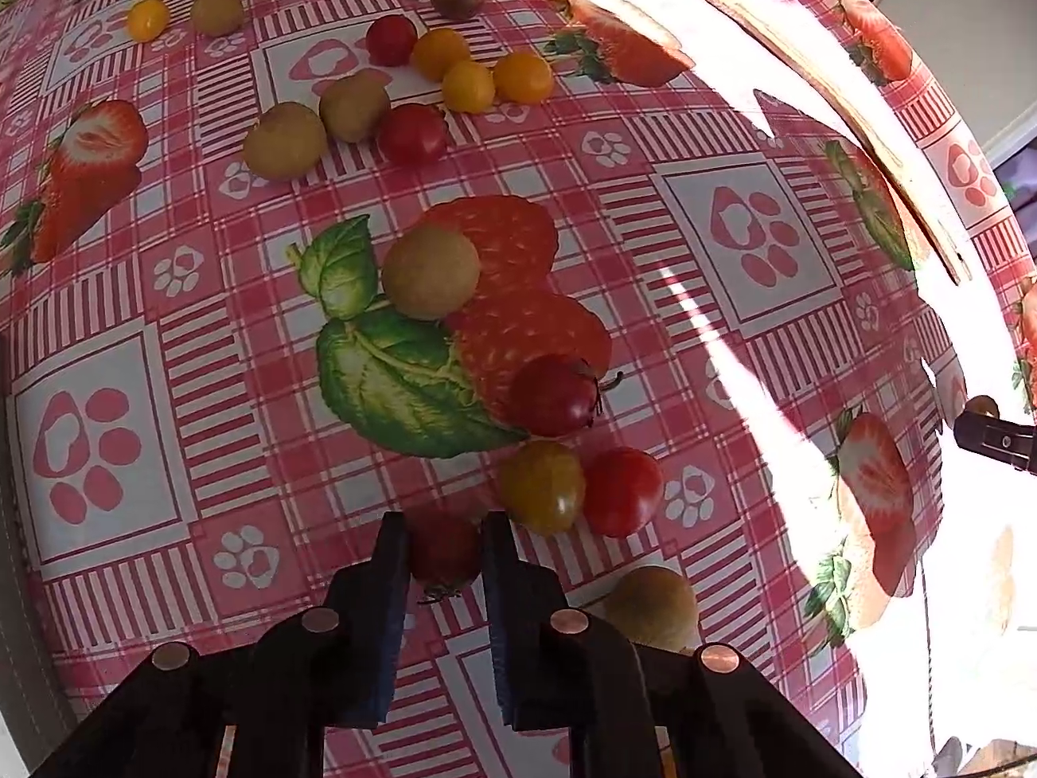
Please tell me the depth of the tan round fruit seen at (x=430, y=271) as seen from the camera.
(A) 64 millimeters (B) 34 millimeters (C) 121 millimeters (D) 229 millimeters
(C) 121 millimeters
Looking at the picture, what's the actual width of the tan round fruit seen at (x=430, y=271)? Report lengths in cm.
2.5 centimeters
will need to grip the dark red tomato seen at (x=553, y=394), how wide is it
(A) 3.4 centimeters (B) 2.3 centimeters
(B) 2.3 centimeters
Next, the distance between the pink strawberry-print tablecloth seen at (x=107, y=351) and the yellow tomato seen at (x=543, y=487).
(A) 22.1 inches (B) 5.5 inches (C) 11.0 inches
(B) 5.5 inches
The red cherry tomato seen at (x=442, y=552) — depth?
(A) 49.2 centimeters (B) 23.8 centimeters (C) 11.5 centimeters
(C) 11.5 centimeters
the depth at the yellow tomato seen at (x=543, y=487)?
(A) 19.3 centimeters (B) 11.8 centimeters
(B) 11.8 centimeters
